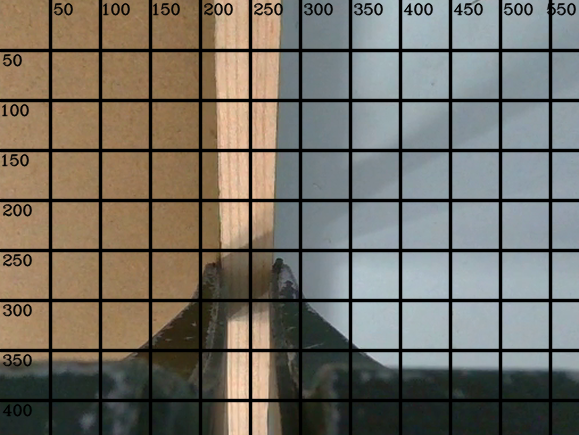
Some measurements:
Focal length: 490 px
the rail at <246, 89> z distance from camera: 11 cm
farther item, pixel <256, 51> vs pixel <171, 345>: Pixel <256, 51>
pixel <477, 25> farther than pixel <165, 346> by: 4 cm
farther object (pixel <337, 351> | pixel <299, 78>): Pixel <299, 78>
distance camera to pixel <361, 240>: 16 cm
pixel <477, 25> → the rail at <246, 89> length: 6 cm
